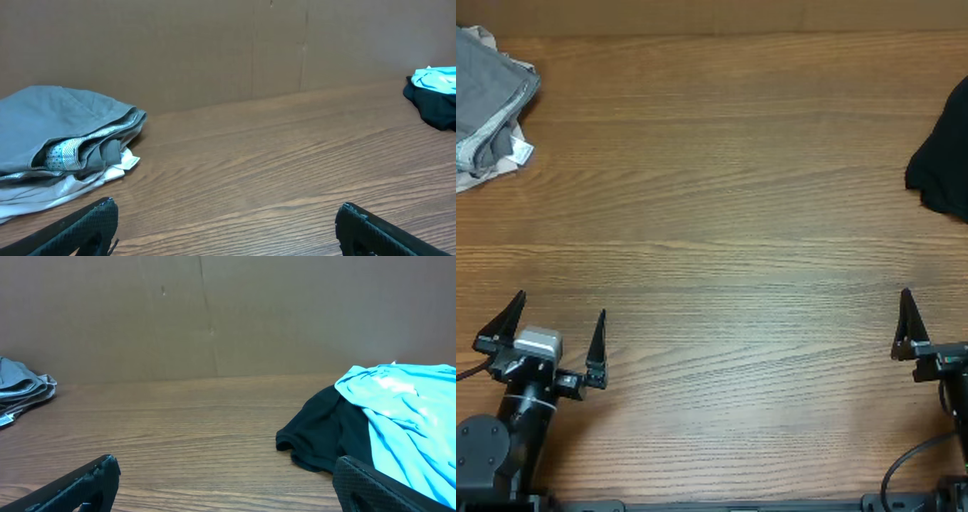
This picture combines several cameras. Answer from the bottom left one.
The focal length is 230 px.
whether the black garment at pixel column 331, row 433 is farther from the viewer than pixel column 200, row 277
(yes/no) no
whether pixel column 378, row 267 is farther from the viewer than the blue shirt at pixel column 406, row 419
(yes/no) yes
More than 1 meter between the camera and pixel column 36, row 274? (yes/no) no
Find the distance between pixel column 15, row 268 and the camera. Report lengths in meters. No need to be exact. 0.56
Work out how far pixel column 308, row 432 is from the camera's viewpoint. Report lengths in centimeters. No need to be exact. 36
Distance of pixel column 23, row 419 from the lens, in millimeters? 542
